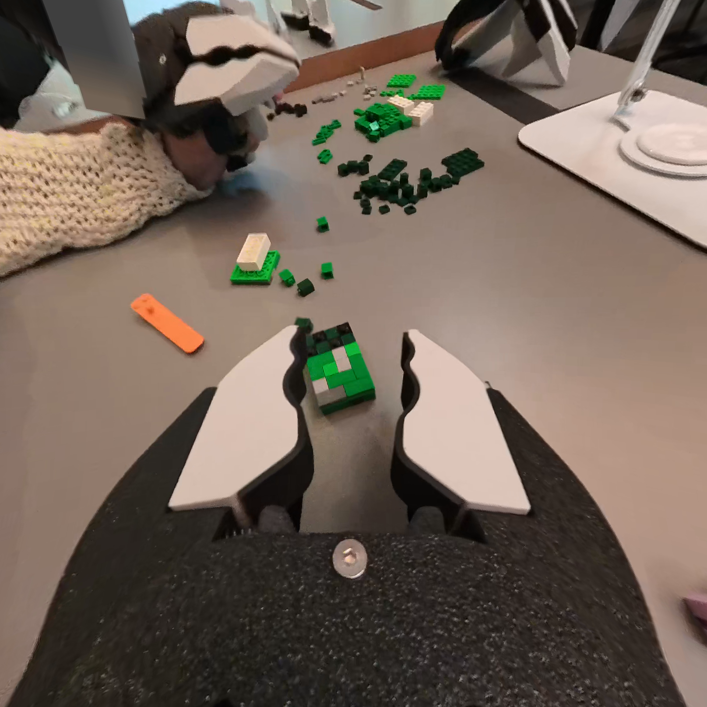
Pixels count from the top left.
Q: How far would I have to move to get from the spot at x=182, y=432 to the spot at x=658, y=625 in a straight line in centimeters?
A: 18.6
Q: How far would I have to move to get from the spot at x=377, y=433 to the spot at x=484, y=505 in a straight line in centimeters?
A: 10.5
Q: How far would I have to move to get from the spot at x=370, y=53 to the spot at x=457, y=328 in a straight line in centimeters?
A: 49.4
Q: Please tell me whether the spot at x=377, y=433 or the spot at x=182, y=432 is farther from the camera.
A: spot at x=377, y=433
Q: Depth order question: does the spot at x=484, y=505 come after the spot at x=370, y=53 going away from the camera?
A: no
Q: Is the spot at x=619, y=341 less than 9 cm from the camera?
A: no
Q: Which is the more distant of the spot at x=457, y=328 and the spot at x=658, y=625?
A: spot at x=457, y=328
